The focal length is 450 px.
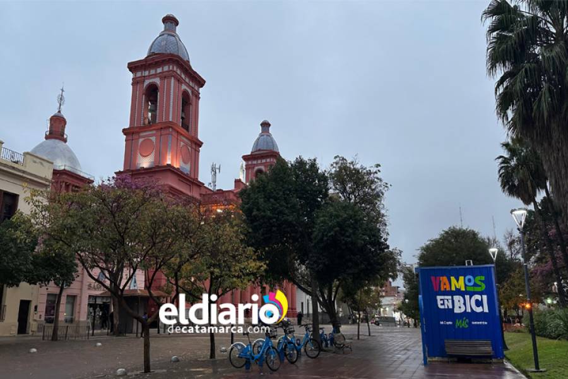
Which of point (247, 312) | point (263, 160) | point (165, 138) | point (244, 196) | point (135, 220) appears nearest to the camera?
point (135, 220)

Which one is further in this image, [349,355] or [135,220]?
[349,355]

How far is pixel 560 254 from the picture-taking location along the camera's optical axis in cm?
3788

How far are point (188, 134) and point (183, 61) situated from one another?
24.6ft

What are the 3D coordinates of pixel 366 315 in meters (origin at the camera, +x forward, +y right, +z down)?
(34.22, 6.35, 9.64)

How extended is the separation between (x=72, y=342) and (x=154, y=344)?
16.1ft

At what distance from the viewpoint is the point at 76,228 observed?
11.9m

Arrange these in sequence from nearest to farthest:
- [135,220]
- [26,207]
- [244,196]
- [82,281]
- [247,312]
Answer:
[135,220]
[244,196]
[26,207]
[82,281]
[247,312]

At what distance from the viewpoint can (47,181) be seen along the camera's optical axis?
1170 inches

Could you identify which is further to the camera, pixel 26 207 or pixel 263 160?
pixel 263 160

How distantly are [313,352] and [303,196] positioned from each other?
729 cm

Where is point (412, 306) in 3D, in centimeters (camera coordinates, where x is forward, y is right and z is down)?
(5116, 1470, 1332)

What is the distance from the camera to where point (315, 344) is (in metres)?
16.2

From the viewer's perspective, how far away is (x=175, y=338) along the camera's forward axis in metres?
27.8

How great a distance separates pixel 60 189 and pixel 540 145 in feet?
98.9

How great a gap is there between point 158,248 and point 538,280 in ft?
114

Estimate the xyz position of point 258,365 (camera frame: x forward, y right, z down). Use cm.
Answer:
(1307, -75, 514)

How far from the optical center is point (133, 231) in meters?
12.6

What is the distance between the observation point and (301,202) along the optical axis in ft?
68.4

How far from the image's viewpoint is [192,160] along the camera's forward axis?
1860 inches

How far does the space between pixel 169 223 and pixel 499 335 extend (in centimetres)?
1092

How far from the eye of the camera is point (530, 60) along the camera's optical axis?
16.8 m

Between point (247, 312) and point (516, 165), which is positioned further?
point (247, 312)
